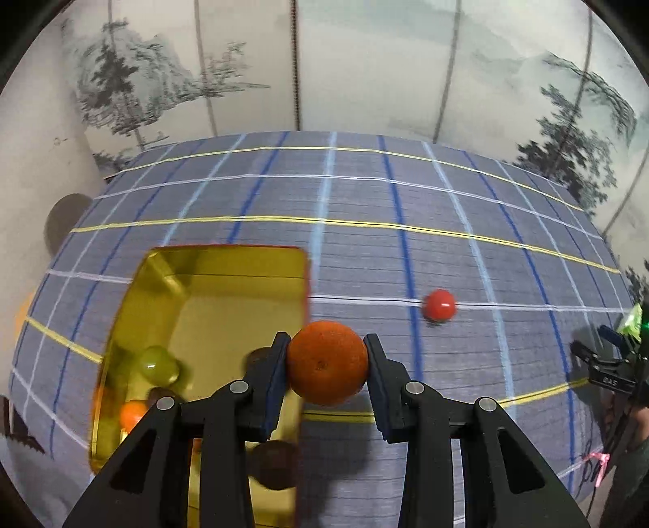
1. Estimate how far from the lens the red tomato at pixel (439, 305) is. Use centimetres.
20.8 cm.
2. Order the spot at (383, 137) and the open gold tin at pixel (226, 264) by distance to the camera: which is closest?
The open gold tin at pixel (226, 264).
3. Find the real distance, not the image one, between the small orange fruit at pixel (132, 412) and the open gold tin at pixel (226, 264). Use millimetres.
168 mm.
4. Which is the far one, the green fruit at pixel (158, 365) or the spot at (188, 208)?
The spot at (188, 208).
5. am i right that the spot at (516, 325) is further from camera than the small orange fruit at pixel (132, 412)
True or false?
True.
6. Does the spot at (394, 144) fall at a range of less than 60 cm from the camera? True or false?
True.
